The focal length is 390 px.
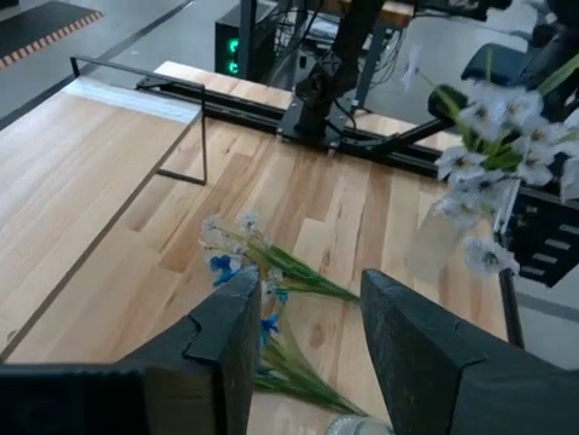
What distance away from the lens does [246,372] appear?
0.081m

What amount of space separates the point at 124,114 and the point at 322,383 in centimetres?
42.6

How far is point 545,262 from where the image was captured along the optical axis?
802 mm

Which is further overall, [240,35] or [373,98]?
[373,98]

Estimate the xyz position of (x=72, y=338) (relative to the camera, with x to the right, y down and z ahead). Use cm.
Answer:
(-25.2, 14.1, 44.5)

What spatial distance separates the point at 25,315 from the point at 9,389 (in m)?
0.337

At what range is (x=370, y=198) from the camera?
0.696 metres

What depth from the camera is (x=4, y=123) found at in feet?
6.608

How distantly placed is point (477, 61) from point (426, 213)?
182.0 centimetres

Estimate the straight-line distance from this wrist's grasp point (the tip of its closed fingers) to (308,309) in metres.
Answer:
0.421

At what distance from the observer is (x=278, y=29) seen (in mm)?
2316

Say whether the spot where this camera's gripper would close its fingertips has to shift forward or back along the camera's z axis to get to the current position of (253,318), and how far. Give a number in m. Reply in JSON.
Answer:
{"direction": "back", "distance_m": 0.023}

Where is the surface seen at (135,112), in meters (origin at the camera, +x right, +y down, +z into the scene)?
(-0.209, -0.142, 0.525)

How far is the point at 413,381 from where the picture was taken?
7.4 centimetres

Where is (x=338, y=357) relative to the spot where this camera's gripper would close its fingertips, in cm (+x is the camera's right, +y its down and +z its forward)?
(5.2, 15.1, 36.7)

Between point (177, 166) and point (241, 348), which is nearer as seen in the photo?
point (241, 348)

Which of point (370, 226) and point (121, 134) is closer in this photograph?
point (121, 134)

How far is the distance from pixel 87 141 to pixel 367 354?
432 millimetres

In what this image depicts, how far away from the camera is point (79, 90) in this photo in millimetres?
547

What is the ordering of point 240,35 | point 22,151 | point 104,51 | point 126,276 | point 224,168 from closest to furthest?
1. point 22,151
2. point 126,276
3. point 224,168
4. point 240,35
5. point 104,51

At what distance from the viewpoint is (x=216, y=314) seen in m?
0.076

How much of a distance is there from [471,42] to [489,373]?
4.241 m

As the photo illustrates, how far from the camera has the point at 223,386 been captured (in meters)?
0.061

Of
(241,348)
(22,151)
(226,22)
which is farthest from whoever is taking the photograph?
(226,22)

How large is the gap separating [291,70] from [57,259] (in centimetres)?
250.2

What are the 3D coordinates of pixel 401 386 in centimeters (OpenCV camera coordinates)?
(2.3, 3.4, 7.9)

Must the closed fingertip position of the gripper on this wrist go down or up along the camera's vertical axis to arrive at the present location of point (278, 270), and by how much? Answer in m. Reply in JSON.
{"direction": "down", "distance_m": 0.053}
